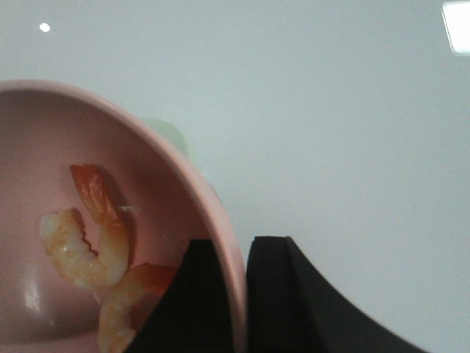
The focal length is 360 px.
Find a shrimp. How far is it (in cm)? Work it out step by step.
Position in the image: (92, 271)
Opposite edges: (45, 247), (117, 213)
Size in pixels = sqrt((117 - 45)^2 + (247 - 213)^2) = 80 px
Real size ≈ 3.4 cm
Depth = focal length * real size / size in pixels = 360 * 3.4 / 80 = 15.3 cm
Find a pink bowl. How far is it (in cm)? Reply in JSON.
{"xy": [56, 125], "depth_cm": 12.7}
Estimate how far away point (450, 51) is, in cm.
38.0
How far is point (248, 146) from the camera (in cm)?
36.2
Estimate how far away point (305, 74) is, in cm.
39.3
